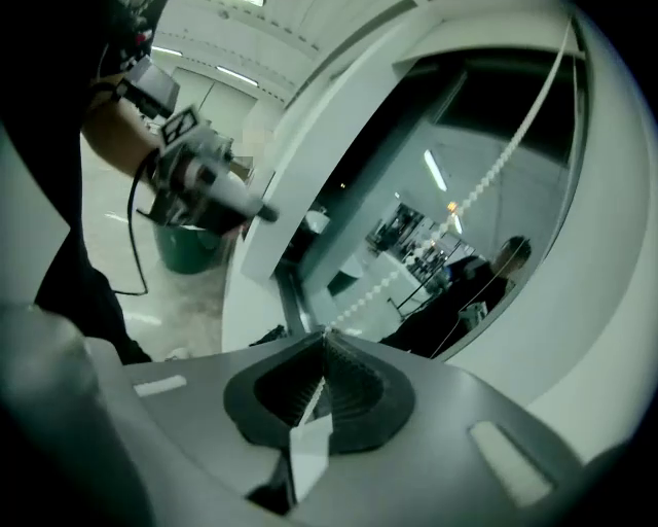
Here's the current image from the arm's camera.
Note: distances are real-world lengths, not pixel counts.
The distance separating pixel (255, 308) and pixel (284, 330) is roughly 19 cm.
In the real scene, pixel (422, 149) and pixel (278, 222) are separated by 90 cm, point to point.
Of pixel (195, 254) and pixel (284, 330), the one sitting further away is pixel (195, 254).
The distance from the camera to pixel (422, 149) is 70 cm.
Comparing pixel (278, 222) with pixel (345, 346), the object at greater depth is pixel (278, 222).
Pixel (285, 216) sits 71 cm from the camera.
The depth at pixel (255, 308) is 72 cm.
